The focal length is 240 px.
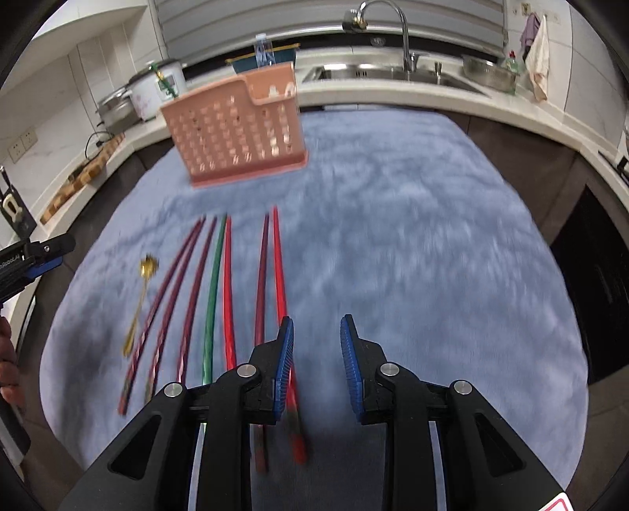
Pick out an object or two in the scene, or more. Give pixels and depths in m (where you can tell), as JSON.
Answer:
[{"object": "green chopstick", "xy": [165, 82]}, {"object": "mat", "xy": [413, 235], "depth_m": 0.212}, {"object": "pink perforated utensil holder", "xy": [235, 130], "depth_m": 0.263}, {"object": "gold spoon", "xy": [148, 266], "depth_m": 0.226}]

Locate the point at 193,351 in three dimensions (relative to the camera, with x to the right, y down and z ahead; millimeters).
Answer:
(-101, 72, 173)

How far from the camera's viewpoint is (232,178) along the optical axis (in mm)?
318

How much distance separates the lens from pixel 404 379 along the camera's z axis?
2.80 inches

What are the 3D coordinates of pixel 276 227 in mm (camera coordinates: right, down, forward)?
(-40, -37, 241)

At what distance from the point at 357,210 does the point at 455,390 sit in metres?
0.199

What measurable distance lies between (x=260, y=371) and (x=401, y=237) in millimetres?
178

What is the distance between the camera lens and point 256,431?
0.131 meters

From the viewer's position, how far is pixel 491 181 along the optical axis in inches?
9.90

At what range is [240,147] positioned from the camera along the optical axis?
28.3 cm

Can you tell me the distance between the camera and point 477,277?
0.572 ft

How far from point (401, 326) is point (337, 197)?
0.153m

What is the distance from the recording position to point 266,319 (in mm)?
184

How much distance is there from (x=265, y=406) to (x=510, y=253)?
243 mm

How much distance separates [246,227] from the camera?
25.1 cm

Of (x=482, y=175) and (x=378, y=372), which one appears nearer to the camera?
(x=378, y=372)

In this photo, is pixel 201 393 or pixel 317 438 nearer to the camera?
pixel 201 393
